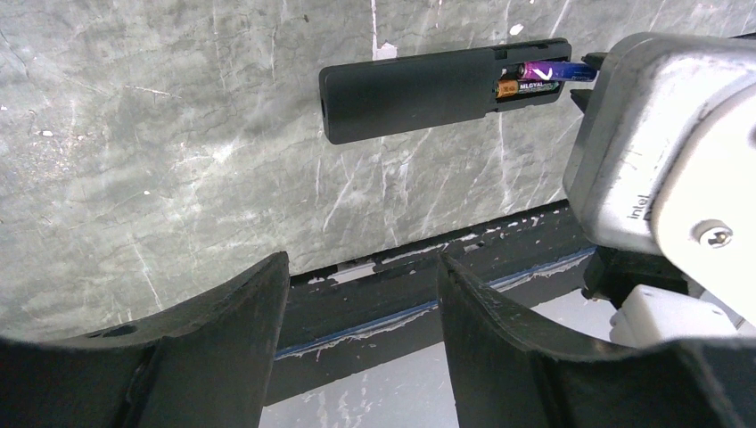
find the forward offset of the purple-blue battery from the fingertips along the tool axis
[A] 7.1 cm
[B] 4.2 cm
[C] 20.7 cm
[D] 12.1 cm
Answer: D
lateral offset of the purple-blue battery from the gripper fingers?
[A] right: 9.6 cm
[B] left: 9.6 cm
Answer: A
